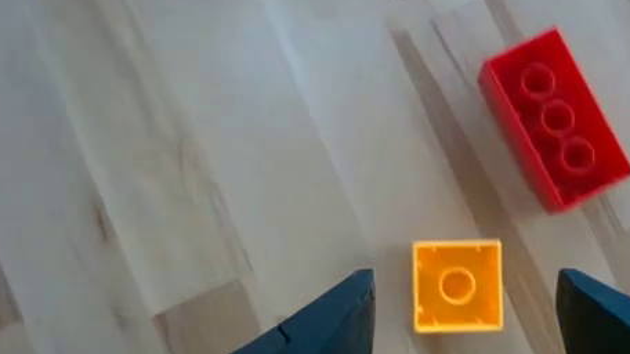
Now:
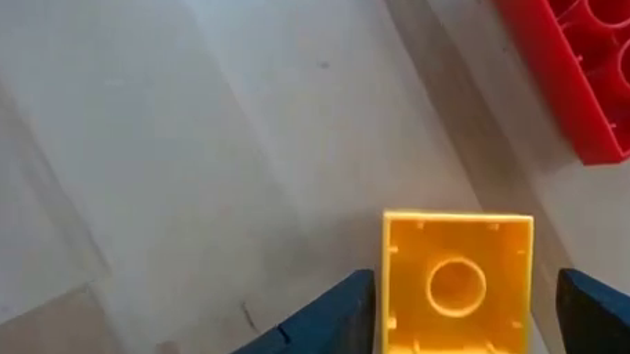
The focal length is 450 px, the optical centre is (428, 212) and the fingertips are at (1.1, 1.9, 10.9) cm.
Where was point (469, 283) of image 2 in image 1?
[465, 283]
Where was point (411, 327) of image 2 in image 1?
[431, 310]
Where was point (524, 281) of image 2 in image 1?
[497, 281]
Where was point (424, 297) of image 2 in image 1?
[439, 293]
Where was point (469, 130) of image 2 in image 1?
[476, 191]
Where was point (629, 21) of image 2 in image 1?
[568, 130]
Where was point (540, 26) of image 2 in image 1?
[516, 131]
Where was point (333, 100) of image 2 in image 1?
[390, 168]
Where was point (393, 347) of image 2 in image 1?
[421, 323]
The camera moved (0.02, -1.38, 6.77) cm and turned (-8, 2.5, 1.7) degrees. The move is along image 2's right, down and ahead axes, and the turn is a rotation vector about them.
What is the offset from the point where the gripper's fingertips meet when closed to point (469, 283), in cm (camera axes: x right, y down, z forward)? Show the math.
In image 1: (465, 283)
Lens distortion: small
Without the rotation = (465, 283) rotated by (8, -2.5, -1.7) degrees = (446, 219)
Shift in y = 219 - 283 = -64 px
Pixels from centre = 219 - 212 = 7 px
Depth = (focal length * move down - pixels from centre * move ahead) / shift = (450 * (-1.38) - 7 * 6.77) / (-64) = (-621 - 47.39) / (-64) = -668.39 / (-64) = 10.4 cm
Right of the camera = (x - centre x) * depth / focal length = (469 - 428) * 10.4 / 450 = 0.9 cm
Down from the camera = (y - centre y) * depth / focal length = (283 - 212) * 10.4 / 450 = 1.6 cm
From the fingertips = (right, down, depth) - fingertips = (0.9, 1.6, 10.4) - (1.1, 1.9, 10.9) = (-0.2, -0.3, -0.5) cm
Is that point where the fingertips would close? yes
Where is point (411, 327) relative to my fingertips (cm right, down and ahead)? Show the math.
In image 1: (431, 310)
Lens distortion: small
Without the rotation = (431, 310) rotated by (8, -2.5, -1.7) degrees = (413, 246)
Shift in y = 246 - 327 = -81 px
Pixels from centre = 246 - 212 = 34 px
Depth = (focal length * move down - pixels from centre * move ahead) / shift = (450 * (-1.38) - 34 * 6.77) / (-81) = (-621 - 230.18) / (-81) = -851.18 / (-81) = 10.5 cm
Right of the camera = (x - centre x) * depth / focal length = (411 - 428) * 10.5 / 450 = -0.4 cm
Down from the camera = (y - centre y) * depth / focal length = (327 - 212) * 10.5 / 450 = 2.7 cm
From the fingertips = (right, down, depth) - fingertips = (-0.4, 2.7, 10.5) - (1.1, 1.9, 10.9) = (-1.5, 0.8, -0.4) cm
Is that point where the fingertips would close? yes
